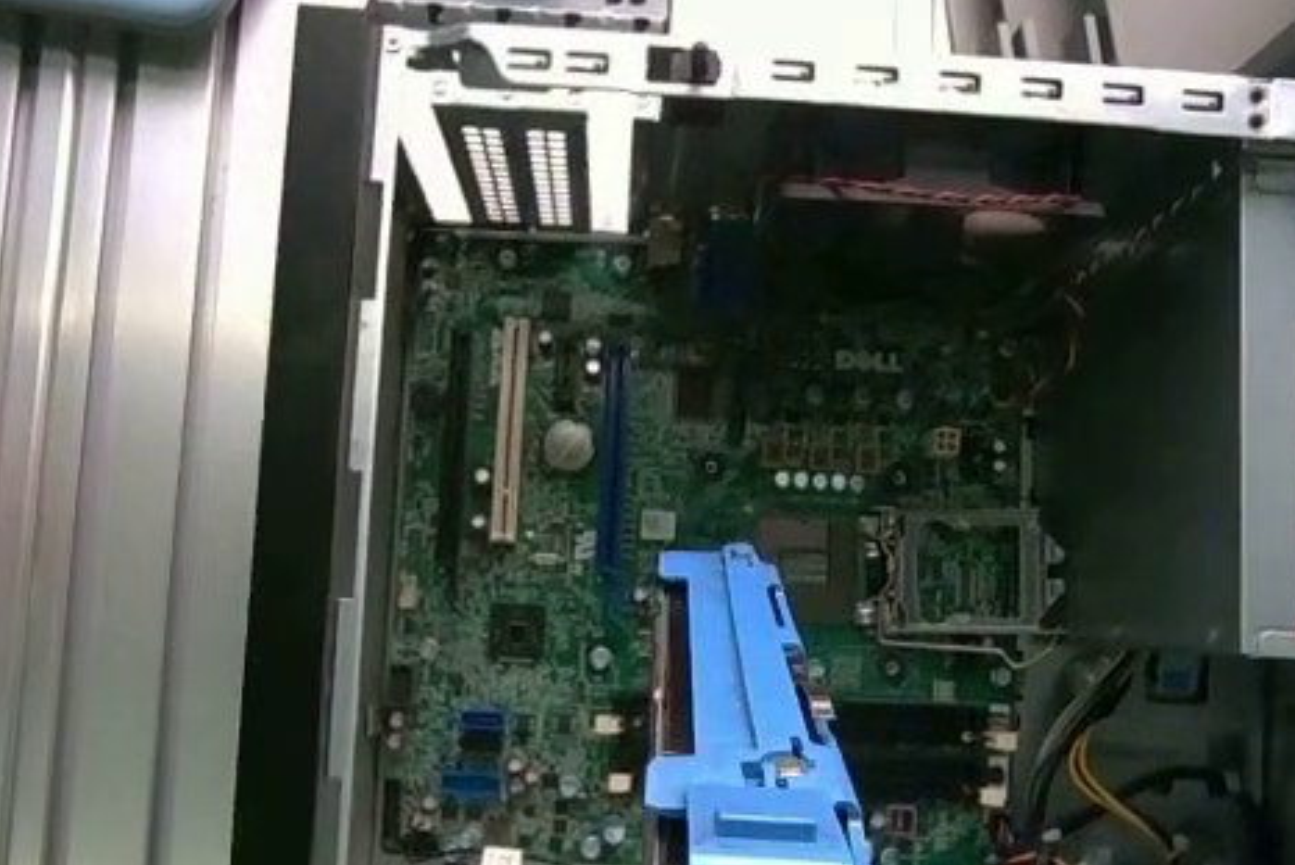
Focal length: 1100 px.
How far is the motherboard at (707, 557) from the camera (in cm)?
41.4
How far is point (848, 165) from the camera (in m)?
0.297
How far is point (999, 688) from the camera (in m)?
0.426
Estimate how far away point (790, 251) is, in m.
0.349
